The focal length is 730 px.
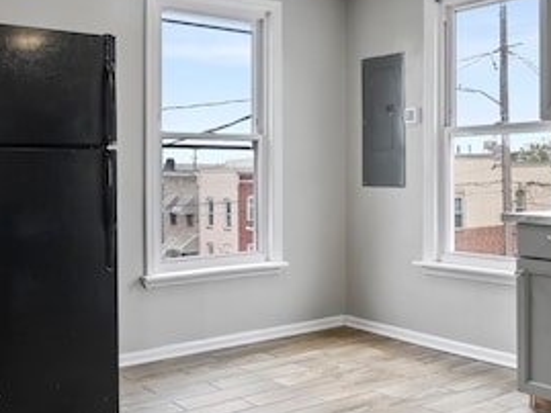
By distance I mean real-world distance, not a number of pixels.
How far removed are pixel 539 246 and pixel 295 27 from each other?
2.33 m

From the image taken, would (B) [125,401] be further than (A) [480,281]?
No

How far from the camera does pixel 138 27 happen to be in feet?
13.7

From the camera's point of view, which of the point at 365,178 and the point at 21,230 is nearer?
the point at 21,230

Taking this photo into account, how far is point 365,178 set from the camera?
16.7 feet

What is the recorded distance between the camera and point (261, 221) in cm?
488

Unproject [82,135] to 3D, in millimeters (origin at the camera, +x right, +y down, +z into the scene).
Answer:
(-819, -300, 3062)

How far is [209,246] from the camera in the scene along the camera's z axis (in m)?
4.62

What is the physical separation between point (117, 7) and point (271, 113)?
123 centimetres

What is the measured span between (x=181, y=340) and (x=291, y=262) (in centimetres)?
97

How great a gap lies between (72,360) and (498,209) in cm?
259

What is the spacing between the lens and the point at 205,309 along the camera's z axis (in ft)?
14.9

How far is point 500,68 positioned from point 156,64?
1996 millimetres

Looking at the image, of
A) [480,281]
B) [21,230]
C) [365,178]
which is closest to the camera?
[21,230]

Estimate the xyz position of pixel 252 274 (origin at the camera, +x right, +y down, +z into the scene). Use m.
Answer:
(-0.15, 0.45, 4.73)

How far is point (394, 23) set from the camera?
4.82 meters

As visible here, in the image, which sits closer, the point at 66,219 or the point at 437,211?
the point at 66,219

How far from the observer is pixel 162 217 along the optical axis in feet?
14.3

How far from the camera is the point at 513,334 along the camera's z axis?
416cm

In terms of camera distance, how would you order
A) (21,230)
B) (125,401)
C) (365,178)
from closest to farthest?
(21,230) < (125,401) < (365,178)

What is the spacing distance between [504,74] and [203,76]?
180cm

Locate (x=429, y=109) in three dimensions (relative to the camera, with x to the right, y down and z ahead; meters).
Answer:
(0.95, -0.61, 4.60)

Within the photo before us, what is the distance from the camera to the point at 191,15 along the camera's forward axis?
4.51 meters
